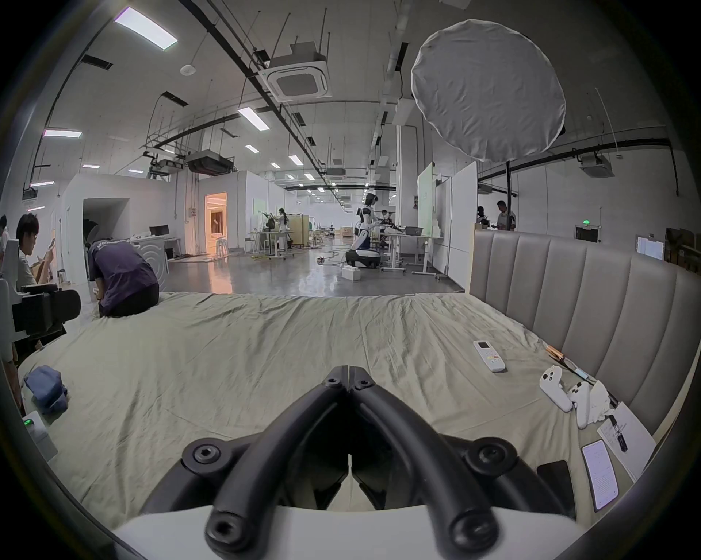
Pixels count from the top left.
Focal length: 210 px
Depth-wise, of the surface at column 299, row 172 and the surface at column 322, row 326, the nearer is the surface at column 322, row 326.
The camera is separated from the surface at column 466, row 399 by 1.1 feet.
Relative to the camera, the surface at column 288, row 159 sits at a depth of 21.8 feet.
Measured from the camera, the surface at column 375, row 151 is 20.9 feet away.
Out of the surface at column 478, row 256 and the surface at column 172, row 288, the one further from the camera is the surface at column 172, row 288.
